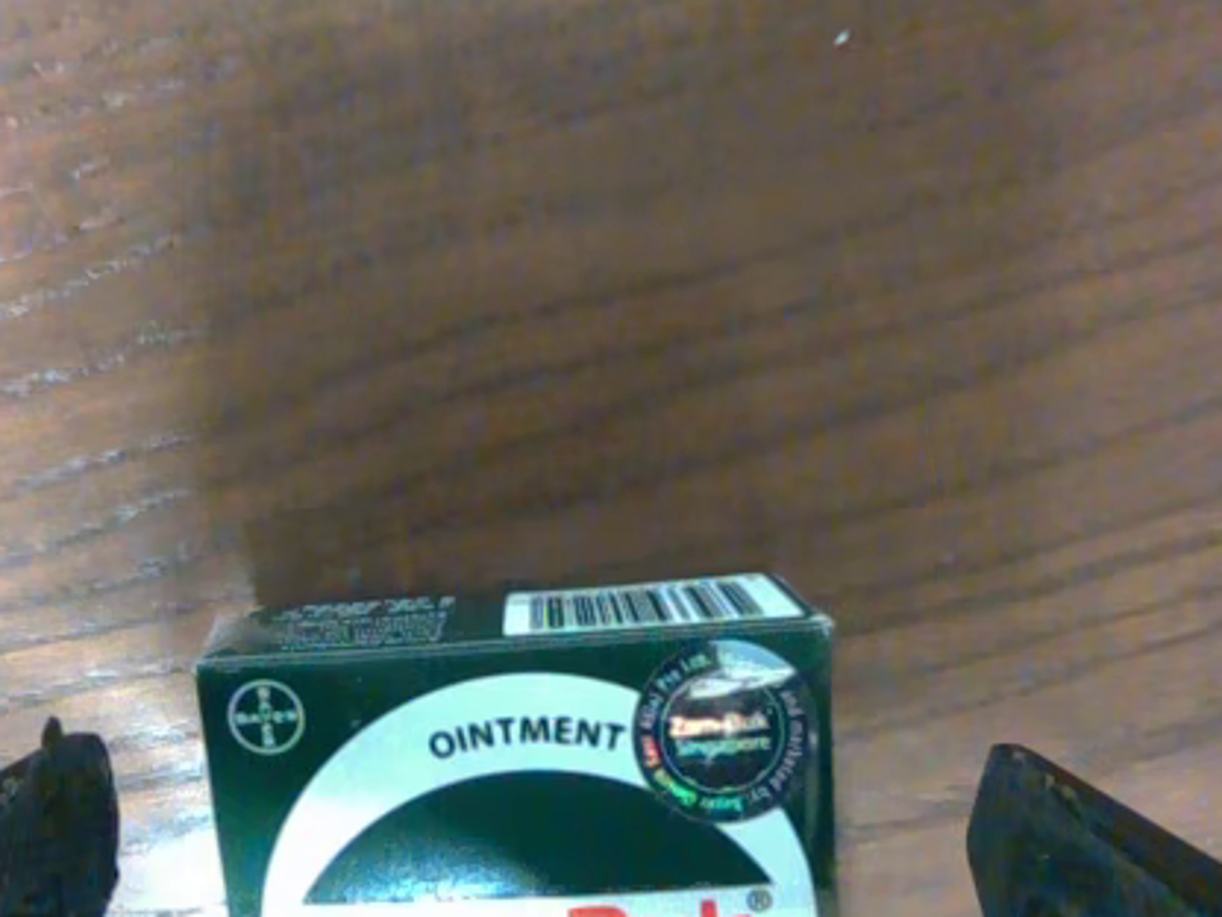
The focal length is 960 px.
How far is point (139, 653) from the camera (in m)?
0.118
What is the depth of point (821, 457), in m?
0.115
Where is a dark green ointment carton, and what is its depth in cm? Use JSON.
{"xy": [521, 768], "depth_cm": 9.2}
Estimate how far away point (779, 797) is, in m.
0.092
